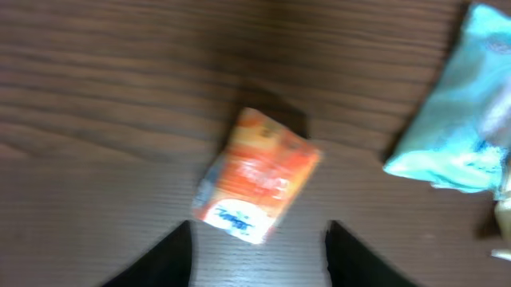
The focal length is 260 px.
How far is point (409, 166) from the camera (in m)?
0.17
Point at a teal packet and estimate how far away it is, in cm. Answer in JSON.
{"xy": [451, 151], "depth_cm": 15.7}
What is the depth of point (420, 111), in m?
0.18
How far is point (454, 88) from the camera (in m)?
0.17
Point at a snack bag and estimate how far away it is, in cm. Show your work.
Location: (258, 174)
Edge pixels: (225, 230), (285, 128)
Size in pixels = √((285 − 225)² + (230 − 128)²) = 118 px
True size ≈ 6.9 cm
Depth = focal length × true size / size in pixels = 260 × 6.9 / 118 = 15.2 cm
